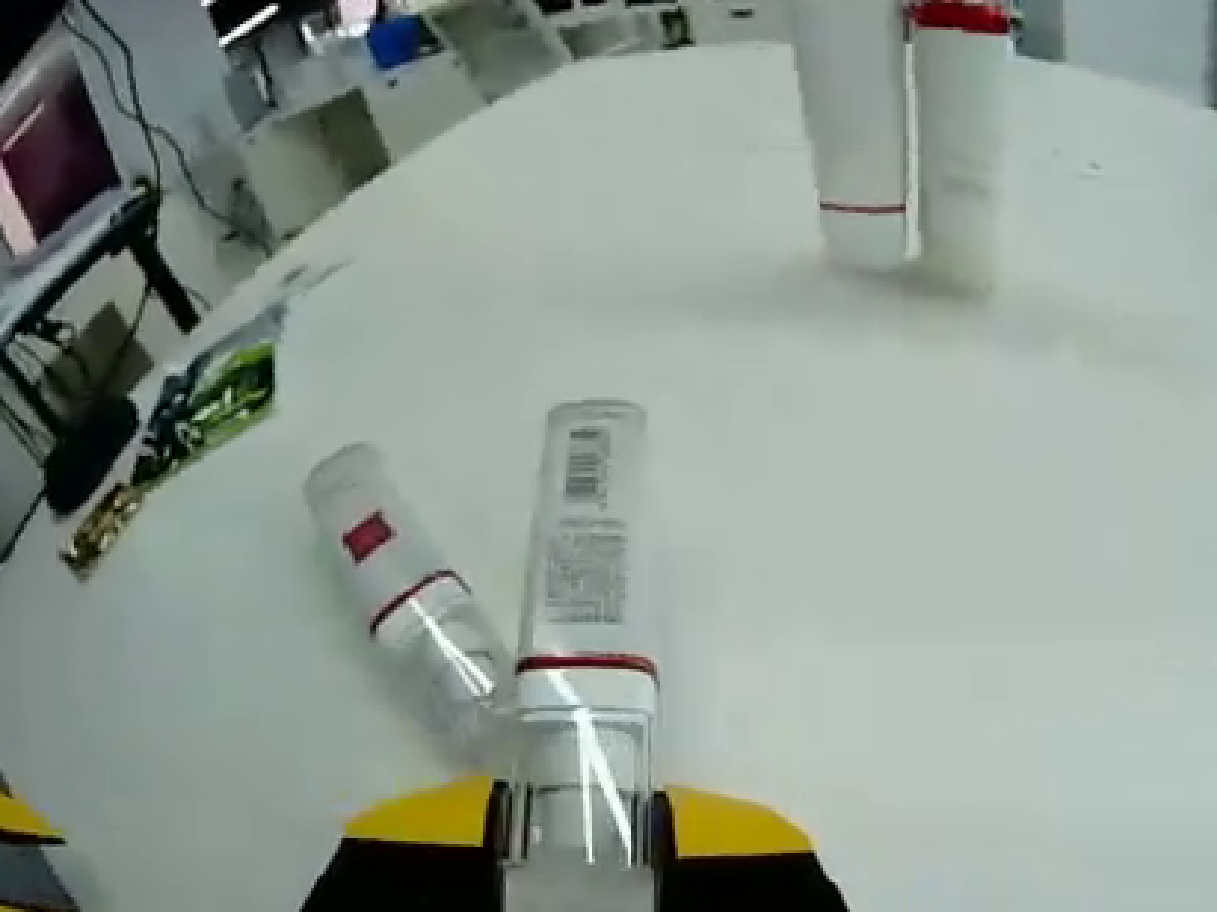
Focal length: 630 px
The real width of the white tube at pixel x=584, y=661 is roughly 24 millimetres.
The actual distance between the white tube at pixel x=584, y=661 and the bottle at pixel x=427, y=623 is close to 54 millimetres.
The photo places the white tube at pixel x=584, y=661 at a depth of 113 millimetres.
